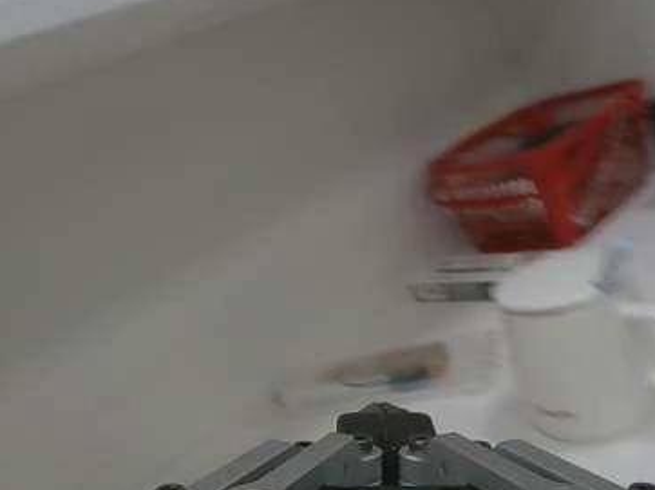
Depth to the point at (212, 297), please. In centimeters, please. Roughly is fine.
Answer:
Relative to the camera, the point at (212, 297) sits at a depth of 64 cm.
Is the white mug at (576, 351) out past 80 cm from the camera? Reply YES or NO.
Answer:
NO
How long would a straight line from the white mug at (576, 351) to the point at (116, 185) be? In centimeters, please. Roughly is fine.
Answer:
The Euclidean distance from the white mug at (576, 351) to the point at (116, 185) measures 38 cm.
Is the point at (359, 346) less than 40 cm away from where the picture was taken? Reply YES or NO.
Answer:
NO
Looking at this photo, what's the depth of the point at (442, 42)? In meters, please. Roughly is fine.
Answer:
From where the picture was taken, the point at (442, 42) is about 0.83 m away.
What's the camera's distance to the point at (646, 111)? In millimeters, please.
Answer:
The camera sees the point at (646, 111) at a depth of 776 mm.
